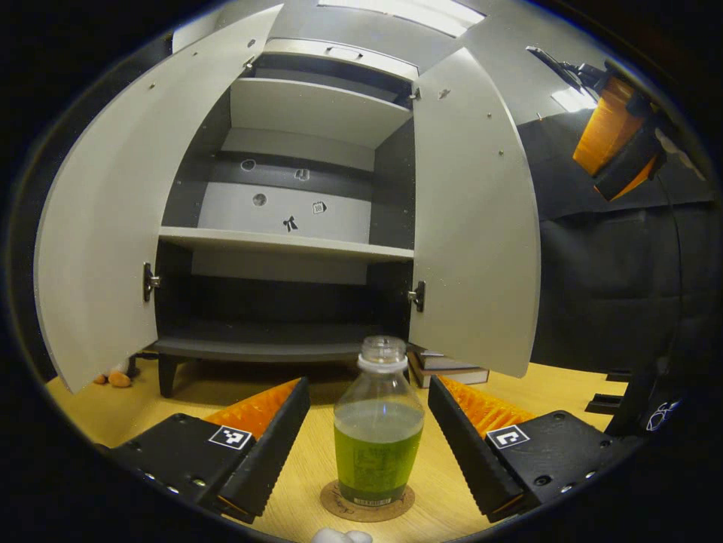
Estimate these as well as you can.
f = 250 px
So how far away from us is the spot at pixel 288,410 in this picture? 0.100 m, roughly.
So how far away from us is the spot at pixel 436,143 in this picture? 0.398 m, roughly.
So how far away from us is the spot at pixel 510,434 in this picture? 0.058 m, roughly.
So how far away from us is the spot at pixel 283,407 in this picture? 0.100 m, roughly.
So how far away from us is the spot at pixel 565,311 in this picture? 0.769 m, roughly.
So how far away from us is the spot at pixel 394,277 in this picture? 0.511 m, roughly.
